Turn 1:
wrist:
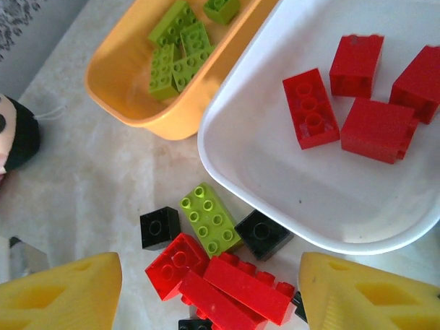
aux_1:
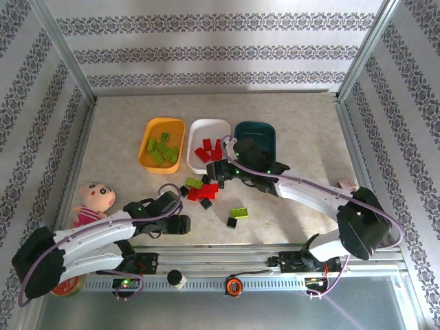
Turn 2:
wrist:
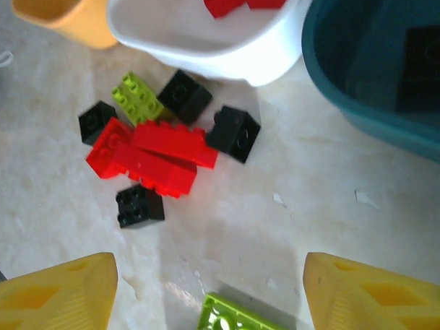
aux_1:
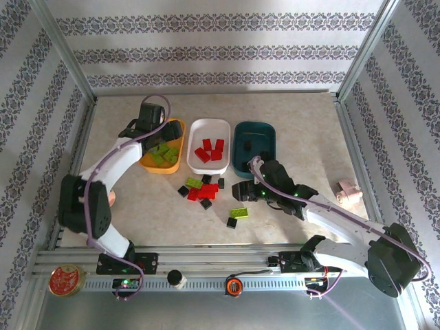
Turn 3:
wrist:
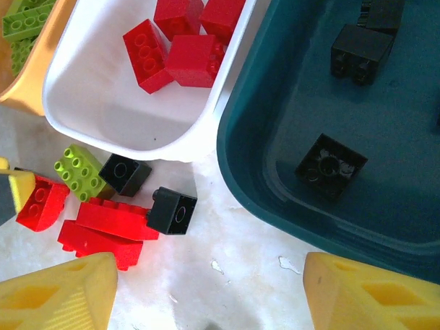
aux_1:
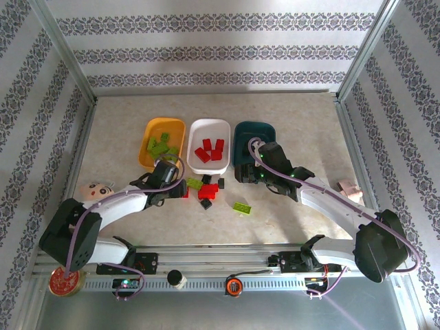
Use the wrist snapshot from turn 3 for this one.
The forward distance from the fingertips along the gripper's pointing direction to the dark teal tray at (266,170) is 12cm.
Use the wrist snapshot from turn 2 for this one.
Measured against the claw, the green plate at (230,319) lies right.
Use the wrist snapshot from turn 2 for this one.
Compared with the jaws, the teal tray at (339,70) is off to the right.
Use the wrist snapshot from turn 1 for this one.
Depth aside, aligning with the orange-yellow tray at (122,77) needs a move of 11cm left and 1cm up.
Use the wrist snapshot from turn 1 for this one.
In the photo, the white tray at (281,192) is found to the right of the gripper.
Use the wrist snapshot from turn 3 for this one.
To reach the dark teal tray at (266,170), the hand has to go right.
